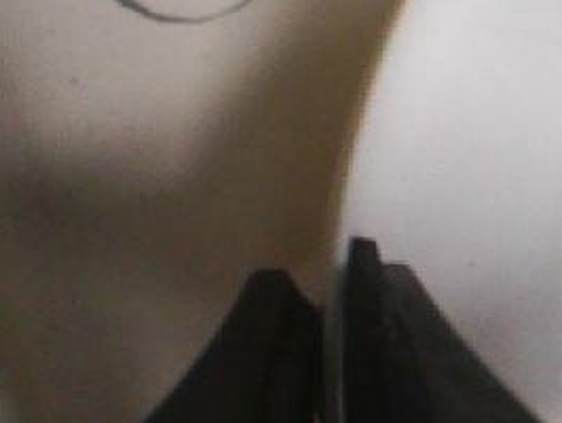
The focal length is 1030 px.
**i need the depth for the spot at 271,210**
The spot at 271,210 lies at roughly 14.0 centimeters from the camera.

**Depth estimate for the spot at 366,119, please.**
The distance between the lens and the spot at 366,119 is 14.1 centimeters.

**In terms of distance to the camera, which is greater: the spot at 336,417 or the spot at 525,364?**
When the spot at 336,417 and the spot at 525,364 are compared by camera distance, the farther is the spot at 525,364.

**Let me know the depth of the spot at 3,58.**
Seen from the camera, the spot at 3,58 lies at a depth of 12.8 centimeters.

